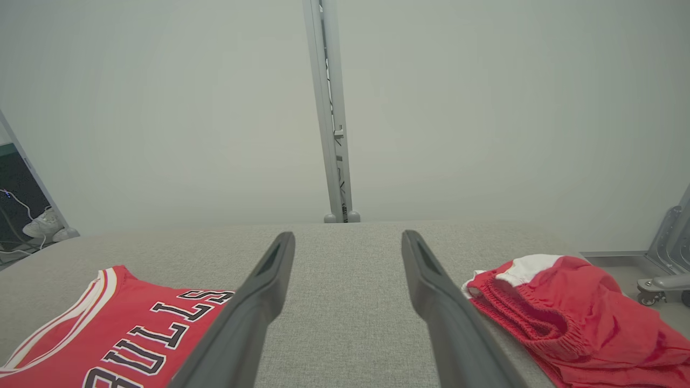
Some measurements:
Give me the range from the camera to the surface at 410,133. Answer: Estimated at 27.7 in.
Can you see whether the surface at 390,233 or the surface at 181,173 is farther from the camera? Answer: Farther: the surface at 181,173
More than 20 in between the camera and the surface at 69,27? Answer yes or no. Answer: Yes
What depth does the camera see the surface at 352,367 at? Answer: Maybe 9.9 in.
